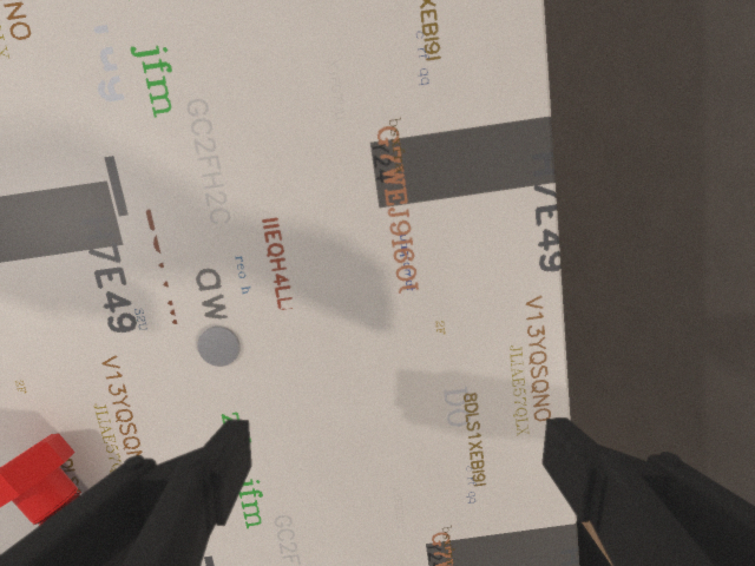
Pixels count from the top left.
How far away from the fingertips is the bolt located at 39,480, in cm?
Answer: 16.7 centimeters.
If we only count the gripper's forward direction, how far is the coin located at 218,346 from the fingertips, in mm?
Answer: 60 millimeters.
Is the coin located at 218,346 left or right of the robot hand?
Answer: Left.
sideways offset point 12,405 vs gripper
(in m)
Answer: Left 0.188 meters.
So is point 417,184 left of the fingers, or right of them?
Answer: Right.
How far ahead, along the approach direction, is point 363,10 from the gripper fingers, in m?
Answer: 0.067 meters.
